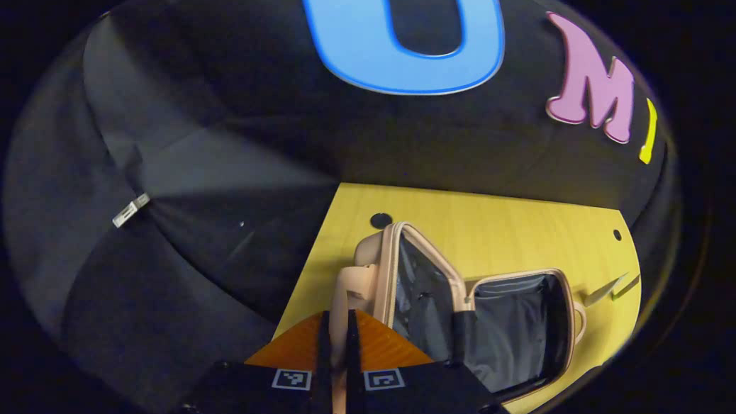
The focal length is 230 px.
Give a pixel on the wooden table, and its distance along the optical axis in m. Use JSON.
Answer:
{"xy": [496, 231], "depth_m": 0.445}

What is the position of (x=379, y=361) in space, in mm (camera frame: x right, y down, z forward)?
(8, 75, 76)

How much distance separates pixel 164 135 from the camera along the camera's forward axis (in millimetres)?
315

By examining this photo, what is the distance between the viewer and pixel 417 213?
49.8 centimetres

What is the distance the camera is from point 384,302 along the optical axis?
14.7cm

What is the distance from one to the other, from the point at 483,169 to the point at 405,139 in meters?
0.199

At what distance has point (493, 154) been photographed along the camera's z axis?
43.2 cm

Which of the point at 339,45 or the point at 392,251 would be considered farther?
the point at 339,45

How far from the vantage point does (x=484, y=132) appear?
0.394 metres

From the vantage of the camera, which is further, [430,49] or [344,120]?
[344,120]

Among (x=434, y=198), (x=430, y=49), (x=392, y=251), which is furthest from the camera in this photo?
(x=434, y=198)

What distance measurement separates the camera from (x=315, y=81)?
34.8cm

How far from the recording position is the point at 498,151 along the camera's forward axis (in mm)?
422

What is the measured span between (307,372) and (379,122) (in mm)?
445

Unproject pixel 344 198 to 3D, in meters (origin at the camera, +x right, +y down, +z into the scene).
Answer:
(-0.056, -0.024, 0.547)

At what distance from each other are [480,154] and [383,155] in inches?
8.57

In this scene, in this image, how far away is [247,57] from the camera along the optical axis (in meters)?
0.291

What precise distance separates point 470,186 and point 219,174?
588mm

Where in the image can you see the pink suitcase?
(489, 324)
